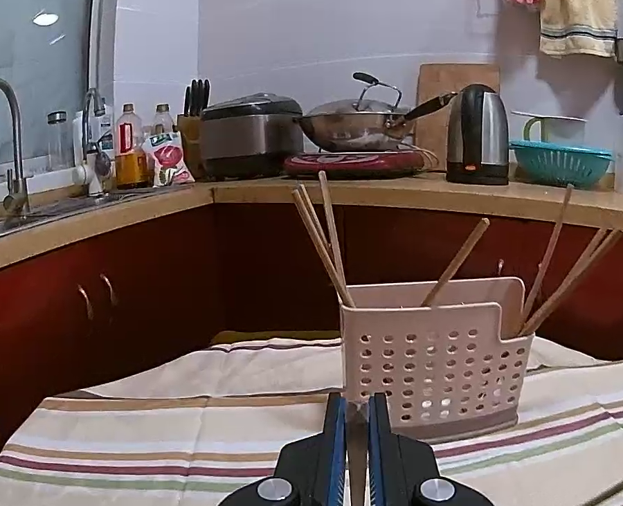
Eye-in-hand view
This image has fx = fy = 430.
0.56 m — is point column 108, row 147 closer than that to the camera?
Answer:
No.
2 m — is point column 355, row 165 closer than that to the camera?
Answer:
Yes.
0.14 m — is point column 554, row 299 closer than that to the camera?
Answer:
No.
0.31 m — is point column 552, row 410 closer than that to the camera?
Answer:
No.
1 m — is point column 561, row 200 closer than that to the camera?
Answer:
Yes.
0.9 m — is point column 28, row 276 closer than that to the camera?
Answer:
Yes.
